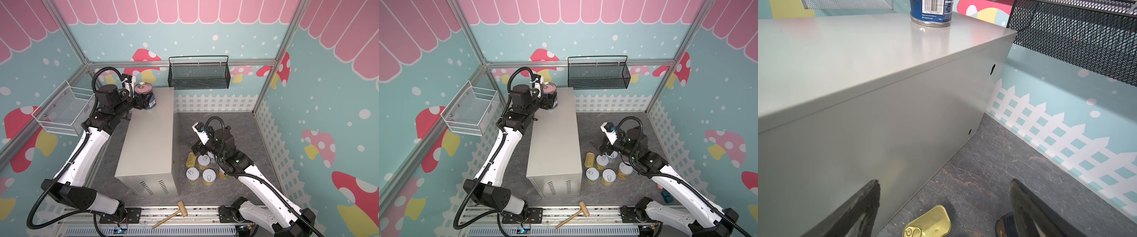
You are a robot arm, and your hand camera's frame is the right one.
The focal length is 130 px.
In the direction the fingers point, how far is the gold tin @ x=928, y=223 ahead of the jaws? [cm] A rough figure will do. Tell me briefly.
Roughly 10 cm ahead of the tips.
In the direction the fingers point, how far is the dark can @ x=1004, y=225 ahead of the jaws? [cm] A rough figure will do. Tell me briefly.
Roughly 10 cm ahead of the tips.
Operator question: how far should I jog the arm left/right and up/down to center on the dark can @ x=1004, y=225? [cm] A rough figure will do. Tell me briefly.
Jog 14 cm right and 26 cm down.
Given the wrist camera frame, should the end effector be moved up or down to point directly at the gold tin @ x=928, y=223? Tell me briefly.
Move down in the image.
